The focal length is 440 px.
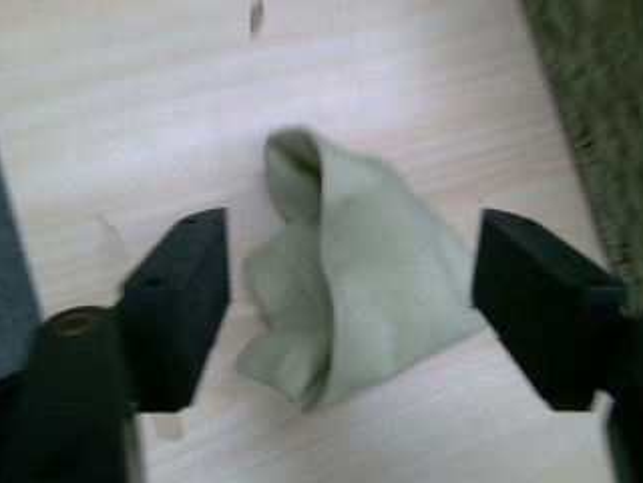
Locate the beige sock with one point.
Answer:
(352, 272)

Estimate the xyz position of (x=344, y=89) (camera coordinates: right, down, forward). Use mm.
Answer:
(10, -64, 183)

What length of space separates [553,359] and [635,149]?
12.8cm

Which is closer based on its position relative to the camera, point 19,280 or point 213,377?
point 213,377

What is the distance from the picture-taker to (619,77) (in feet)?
0.523

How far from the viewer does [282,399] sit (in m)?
0.171

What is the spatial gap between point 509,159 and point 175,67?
0.146m

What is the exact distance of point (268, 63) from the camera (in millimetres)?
181

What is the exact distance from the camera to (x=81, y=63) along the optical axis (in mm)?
173

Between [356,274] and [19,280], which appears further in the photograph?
[19,280]

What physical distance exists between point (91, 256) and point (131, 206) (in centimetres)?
2.4

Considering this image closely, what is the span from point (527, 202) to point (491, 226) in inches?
4.20

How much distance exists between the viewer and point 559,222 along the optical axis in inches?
7.46

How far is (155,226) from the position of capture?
17.1cm

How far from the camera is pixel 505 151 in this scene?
0.621 feet

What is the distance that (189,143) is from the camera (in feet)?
0.573

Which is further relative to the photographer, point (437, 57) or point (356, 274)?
point (437, 57)

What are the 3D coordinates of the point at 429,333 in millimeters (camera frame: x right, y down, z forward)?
(40, 34, 162)
